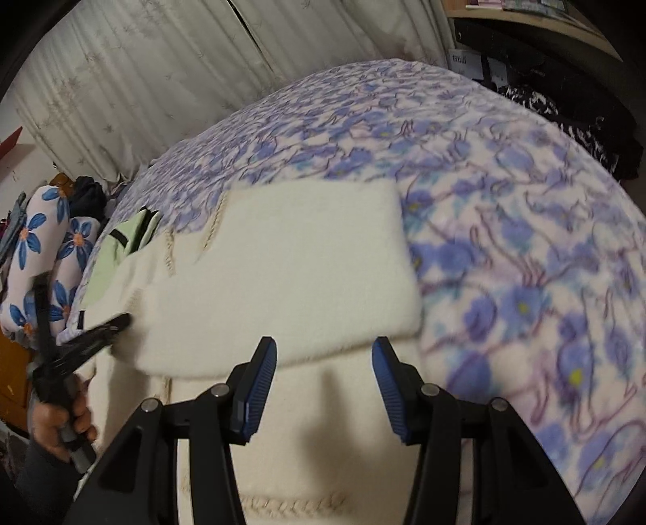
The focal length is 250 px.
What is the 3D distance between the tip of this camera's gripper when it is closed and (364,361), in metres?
0.053

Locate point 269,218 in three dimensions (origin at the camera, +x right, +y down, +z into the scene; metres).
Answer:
(-0.071, -0.078, 0.310)

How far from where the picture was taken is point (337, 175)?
12.94 inches

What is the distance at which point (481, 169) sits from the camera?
243mm

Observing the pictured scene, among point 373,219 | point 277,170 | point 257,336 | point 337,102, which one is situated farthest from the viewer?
point 337,102

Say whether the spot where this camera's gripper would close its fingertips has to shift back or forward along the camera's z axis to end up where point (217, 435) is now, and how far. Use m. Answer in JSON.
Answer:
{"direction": "back", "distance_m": 0.077}

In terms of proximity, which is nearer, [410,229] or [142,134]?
[410,229]

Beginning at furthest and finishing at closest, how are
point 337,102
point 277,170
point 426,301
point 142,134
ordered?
point 142,134
point 337,102
point 277,170
point 426,301

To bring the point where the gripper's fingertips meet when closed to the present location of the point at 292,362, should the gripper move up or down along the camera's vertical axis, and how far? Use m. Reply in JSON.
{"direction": "down", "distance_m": 0.029}

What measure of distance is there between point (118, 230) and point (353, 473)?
0.786 metres

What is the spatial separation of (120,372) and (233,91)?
128.3cm

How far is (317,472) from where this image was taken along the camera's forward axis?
0.127m

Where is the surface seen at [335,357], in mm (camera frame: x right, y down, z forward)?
(9, 58, 178)

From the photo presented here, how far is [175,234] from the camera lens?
41.3 centimetres

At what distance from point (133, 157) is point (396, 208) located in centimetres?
155.4

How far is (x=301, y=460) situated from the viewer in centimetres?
13.5

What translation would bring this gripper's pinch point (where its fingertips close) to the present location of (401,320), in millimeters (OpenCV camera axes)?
(56, -5, 45)

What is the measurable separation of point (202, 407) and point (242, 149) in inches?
23.69

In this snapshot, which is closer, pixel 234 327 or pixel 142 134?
pixel 234 327

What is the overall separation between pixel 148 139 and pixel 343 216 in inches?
57.51

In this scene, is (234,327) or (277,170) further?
(277,170)

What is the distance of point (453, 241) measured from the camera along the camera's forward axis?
0.682 feet

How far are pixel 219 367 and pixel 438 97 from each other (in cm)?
61.3

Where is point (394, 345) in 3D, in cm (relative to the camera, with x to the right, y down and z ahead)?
(5.1, 4.9, 17.1)

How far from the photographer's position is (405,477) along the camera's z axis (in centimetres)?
11.1

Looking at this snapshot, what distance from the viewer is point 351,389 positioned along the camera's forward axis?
15.9 centimetres

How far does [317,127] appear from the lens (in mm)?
448
